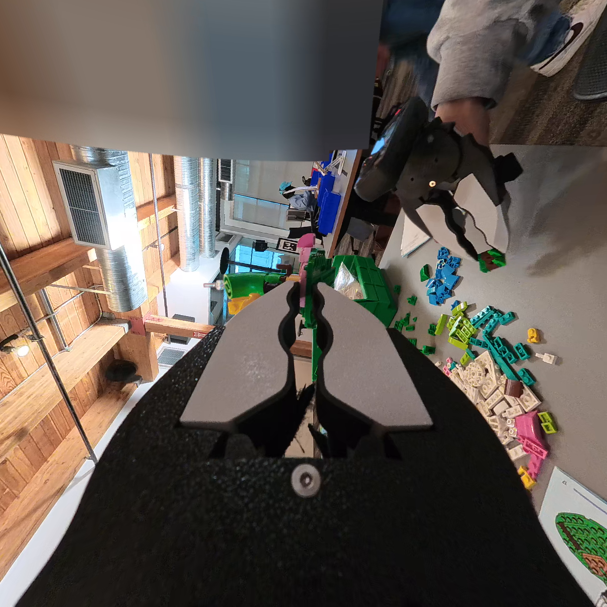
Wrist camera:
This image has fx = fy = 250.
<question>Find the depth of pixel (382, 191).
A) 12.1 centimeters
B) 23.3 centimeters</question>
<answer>B)</answer>
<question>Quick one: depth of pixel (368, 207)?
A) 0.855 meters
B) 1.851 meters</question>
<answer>B)</answer>
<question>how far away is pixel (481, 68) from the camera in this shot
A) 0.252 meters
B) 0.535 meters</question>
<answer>A)</answer>
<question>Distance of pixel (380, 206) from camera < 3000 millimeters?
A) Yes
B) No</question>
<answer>A)</answer>
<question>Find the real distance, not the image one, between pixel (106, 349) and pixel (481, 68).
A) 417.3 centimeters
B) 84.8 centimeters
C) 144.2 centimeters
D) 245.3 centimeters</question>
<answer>A)</answer>
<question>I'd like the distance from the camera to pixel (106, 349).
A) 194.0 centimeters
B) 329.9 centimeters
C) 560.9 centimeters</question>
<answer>B)</answer>
